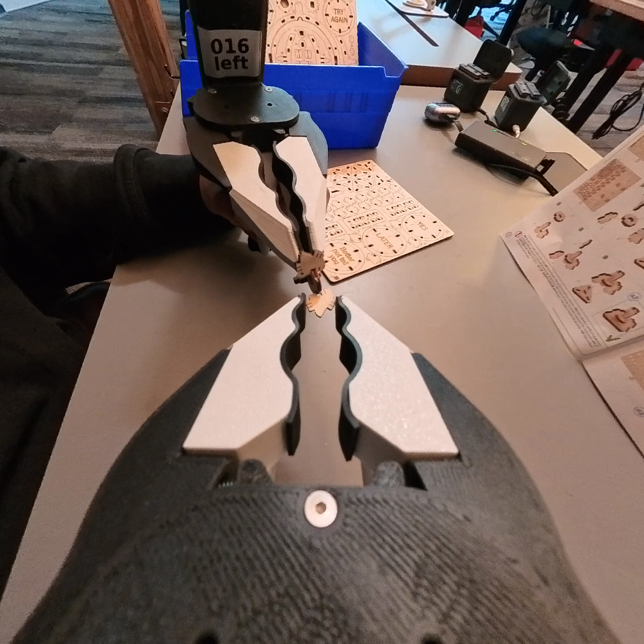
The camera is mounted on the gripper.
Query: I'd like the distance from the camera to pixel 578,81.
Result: About 69.6 in
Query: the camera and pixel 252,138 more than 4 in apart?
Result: Yes
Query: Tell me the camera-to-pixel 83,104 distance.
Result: About 72.7 in
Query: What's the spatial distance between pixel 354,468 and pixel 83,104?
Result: About 111.4 in
